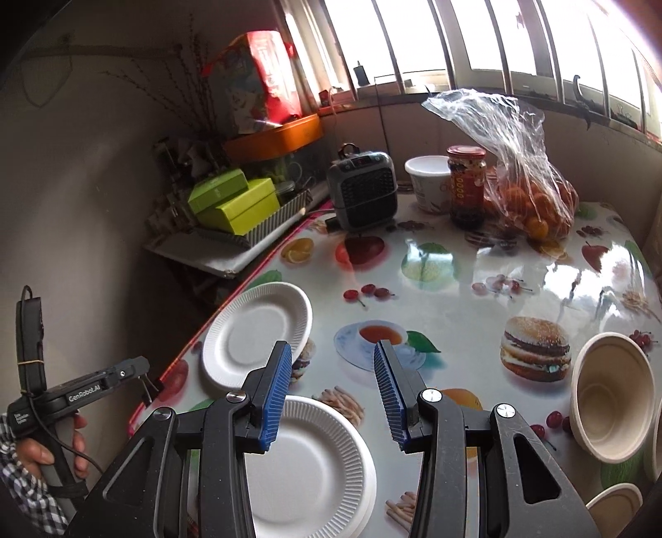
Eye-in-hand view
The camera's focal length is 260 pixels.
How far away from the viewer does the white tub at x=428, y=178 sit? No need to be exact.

Approximately 16 in.

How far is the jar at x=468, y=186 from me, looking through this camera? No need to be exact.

It's 13 in away.

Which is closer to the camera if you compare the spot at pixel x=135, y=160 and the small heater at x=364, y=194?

The small heater at x=364, y=194 is closest.

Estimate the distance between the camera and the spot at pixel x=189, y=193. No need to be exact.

Close to 30 in.

